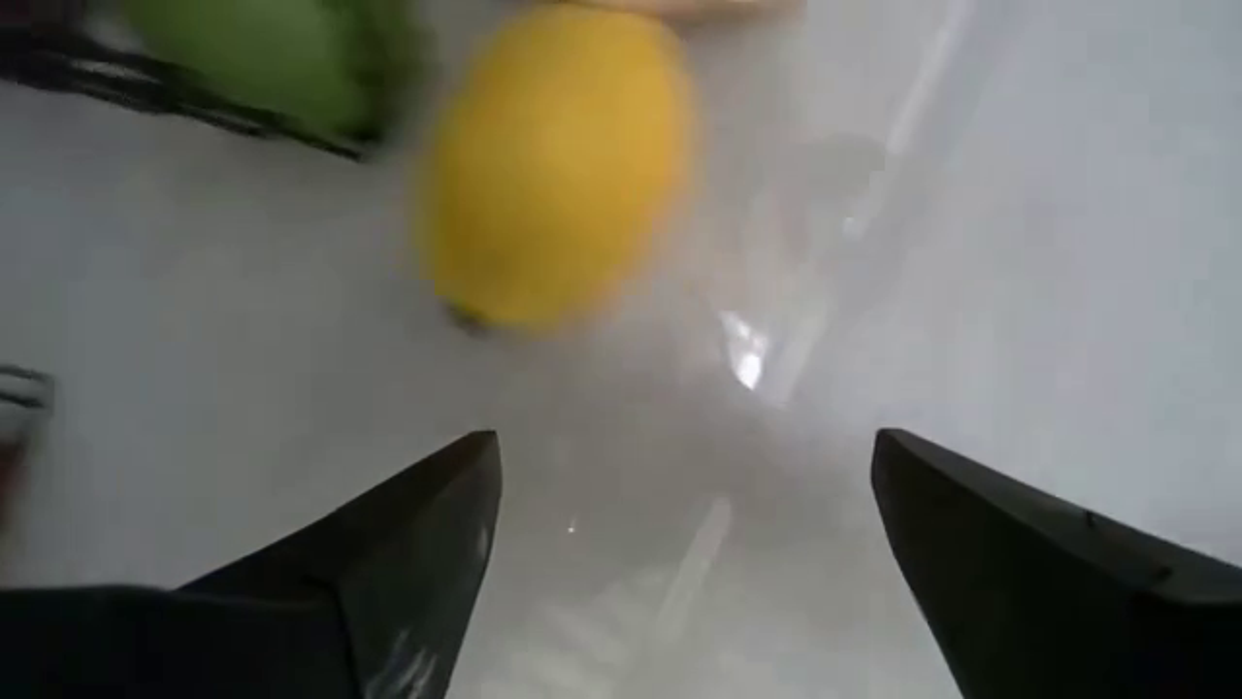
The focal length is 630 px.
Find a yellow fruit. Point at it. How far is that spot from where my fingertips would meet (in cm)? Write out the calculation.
Where the fingertips would meet: at (689, 459), depth ≈ 10.9 cm
Yellow fruit: at (554, 164), depth ≈ 11.4 cm
Forward = object depth − fingertip depth = 11.4 − 10.9 = 0.5 cm
Right of the fingertips ≈ -2.4 cm
Down from the fingertips ≈ -5.3 cm
Total distance = √(forward² + right² + down²) = √(0.5² + (-2.4)² + (-5.3)²) = 5.8 cm
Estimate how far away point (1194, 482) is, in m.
0.164
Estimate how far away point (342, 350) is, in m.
0.155
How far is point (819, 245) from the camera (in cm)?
16.2
